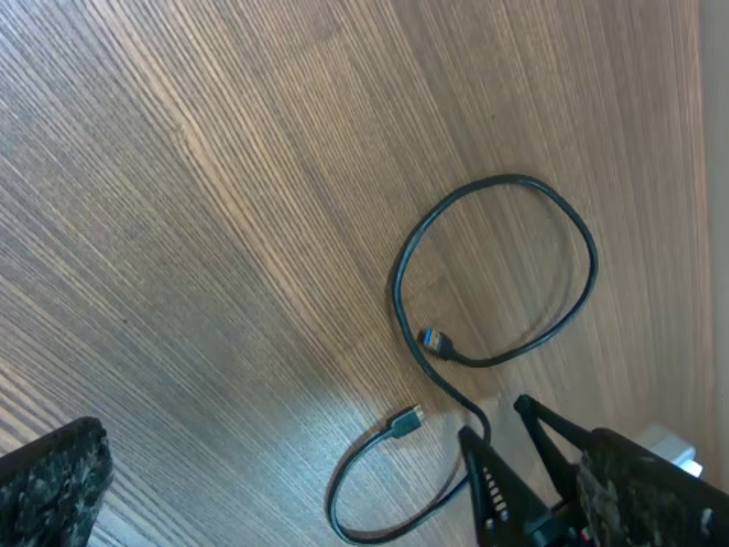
Q1. So how far away from us is pixel <336, 25> in this picture (mm)? Just the number.
A1. 246

Q2. So how far away from us is pixel <257, 239> in this picture (mm)? Just the number.
A2. 259

Q3. So how far away from us is pixel <659, 480> in this picture (mm)? Just the number.
A3. 74

